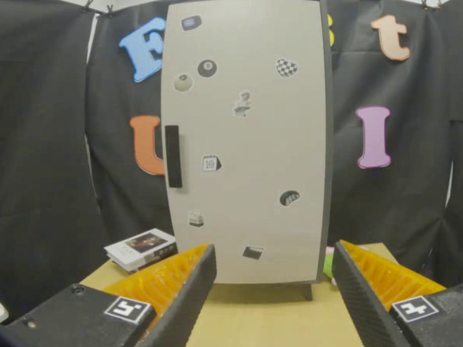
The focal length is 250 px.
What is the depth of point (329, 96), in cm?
52.3
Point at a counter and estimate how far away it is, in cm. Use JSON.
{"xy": [261, 339], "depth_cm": 47.5}
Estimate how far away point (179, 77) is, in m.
0.530
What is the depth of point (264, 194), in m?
0.570
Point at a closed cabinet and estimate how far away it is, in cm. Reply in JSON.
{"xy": [246, 138], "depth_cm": 55.0}
